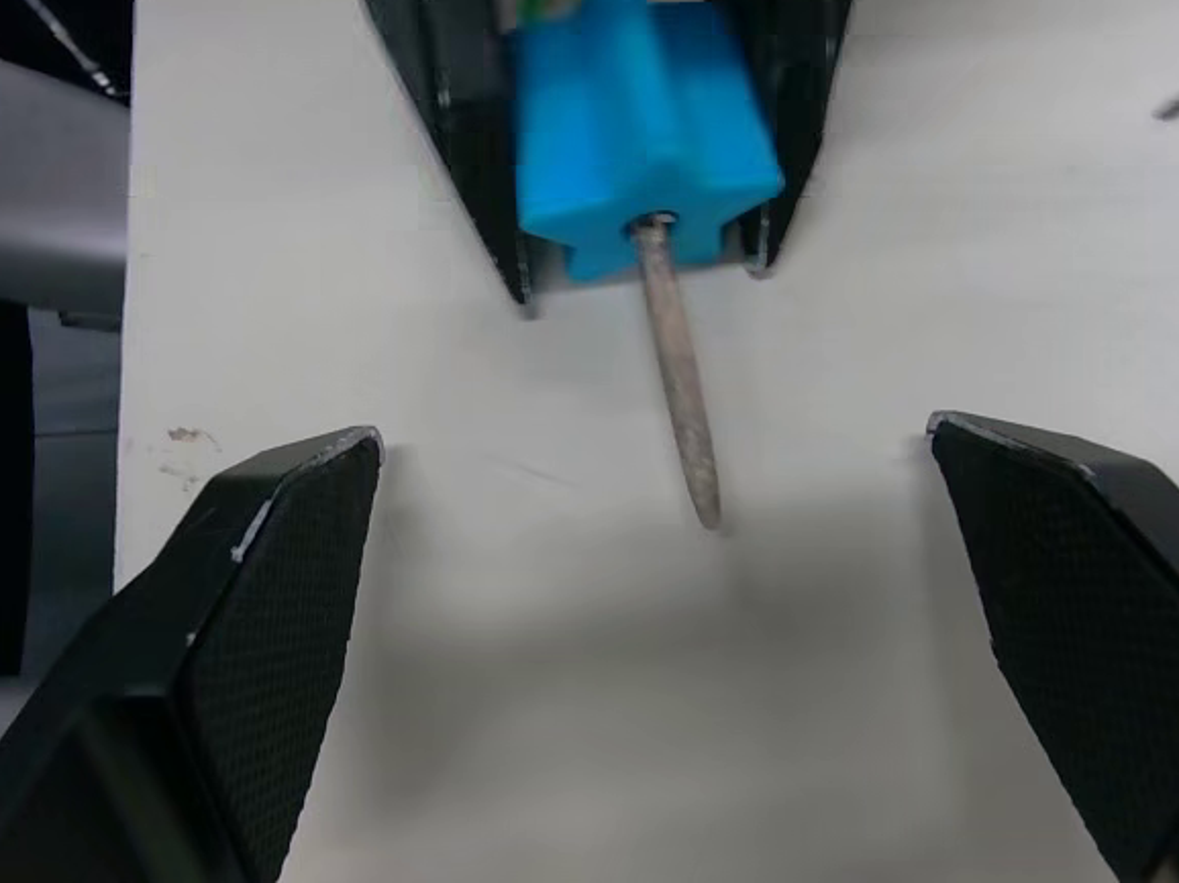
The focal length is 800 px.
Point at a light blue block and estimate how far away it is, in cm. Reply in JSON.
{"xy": [643, 123], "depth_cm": 9.1}
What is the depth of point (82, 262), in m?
0.277
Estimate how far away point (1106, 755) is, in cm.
7.0
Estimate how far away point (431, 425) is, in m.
0.111
